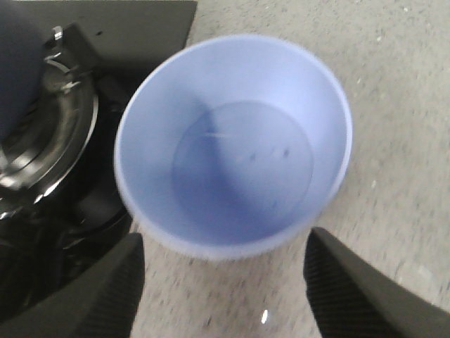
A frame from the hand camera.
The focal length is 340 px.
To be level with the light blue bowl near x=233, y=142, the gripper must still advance 17.0 cm.
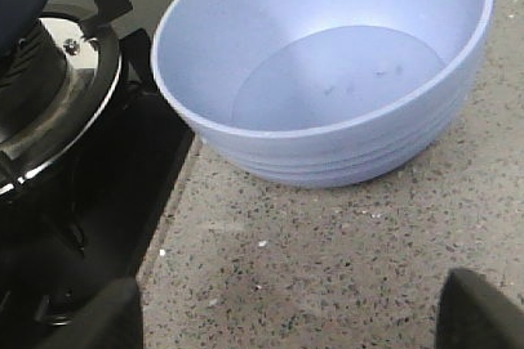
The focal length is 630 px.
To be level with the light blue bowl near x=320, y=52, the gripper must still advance 24.4 cm.
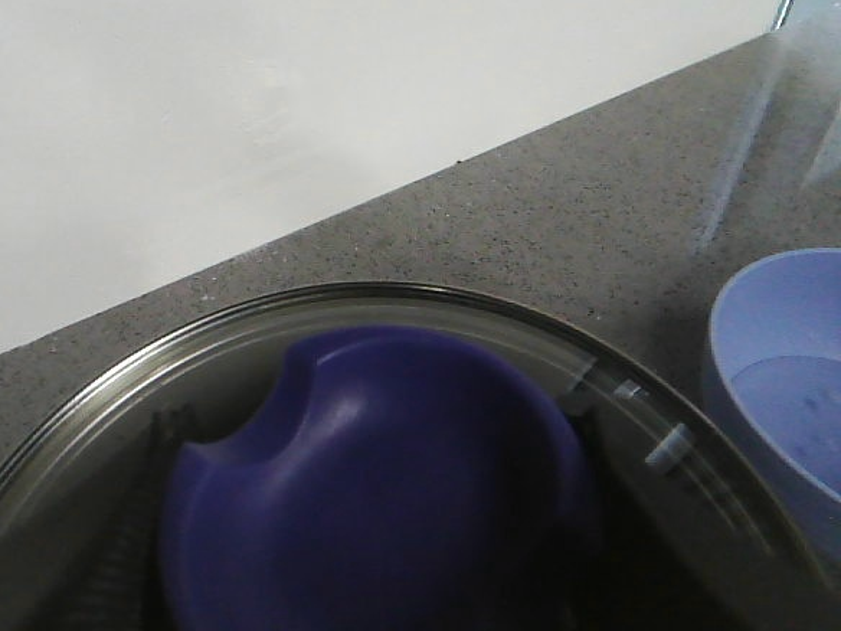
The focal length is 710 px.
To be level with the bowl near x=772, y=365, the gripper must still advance 20.4 cm.
